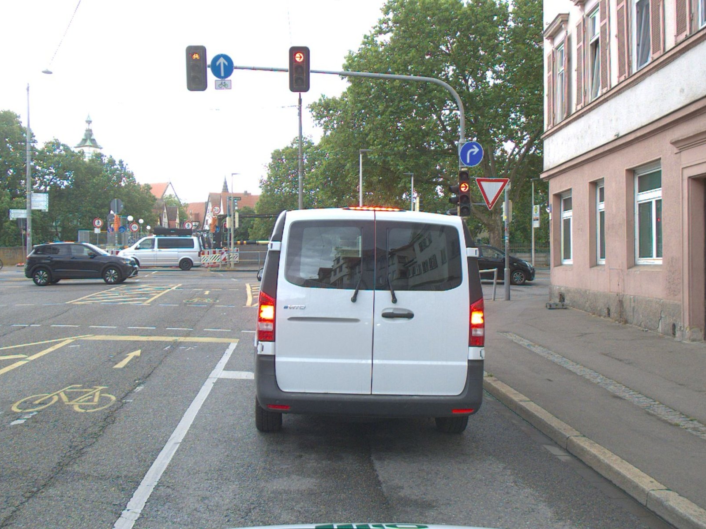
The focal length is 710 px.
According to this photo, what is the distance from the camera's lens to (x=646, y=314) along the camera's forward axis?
43.9 feet

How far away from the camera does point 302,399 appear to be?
5.36 meters

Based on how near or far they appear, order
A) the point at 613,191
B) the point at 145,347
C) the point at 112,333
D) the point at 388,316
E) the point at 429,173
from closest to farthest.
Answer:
the point at 388,316
the point at 145,347
the point at 112,333
the point at 613,191
the point at 429,173

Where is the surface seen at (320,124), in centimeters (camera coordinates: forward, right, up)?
(4485, -207, 841)

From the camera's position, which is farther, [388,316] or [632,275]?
[632,275]

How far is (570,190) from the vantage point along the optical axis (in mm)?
18166

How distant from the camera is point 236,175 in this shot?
131ft

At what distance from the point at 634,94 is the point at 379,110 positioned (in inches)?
1122

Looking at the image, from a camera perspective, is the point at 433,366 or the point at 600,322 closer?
the point at 433,366

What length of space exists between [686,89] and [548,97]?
8084mm

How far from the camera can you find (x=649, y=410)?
279 inches

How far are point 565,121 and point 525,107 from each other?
2806cm

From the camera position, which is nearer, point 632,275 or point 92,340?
point 92,340

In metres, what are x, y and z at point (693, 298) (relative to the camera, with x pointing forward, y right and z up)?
(11.58, 5.46, -0.52)

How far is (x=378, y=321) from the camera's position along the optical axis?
544 cm

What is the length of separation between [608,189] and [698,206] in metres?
3.76

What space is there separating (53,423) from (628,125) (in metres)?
12.0

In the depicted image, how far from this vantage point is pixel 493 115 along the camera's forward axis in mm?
42567

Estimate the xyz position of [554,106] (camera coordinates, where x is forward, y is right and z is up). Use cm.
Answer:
(1891, 530, 399)

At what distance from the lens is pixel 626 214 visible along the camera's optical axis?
1430 cm

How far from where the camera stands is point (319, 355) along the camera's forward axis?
17.8 ft

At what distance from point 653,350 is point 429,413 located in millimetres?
6755

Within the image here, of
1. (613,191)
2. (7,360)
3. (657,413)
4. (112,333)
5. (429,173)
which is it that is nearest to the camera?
(657,413)
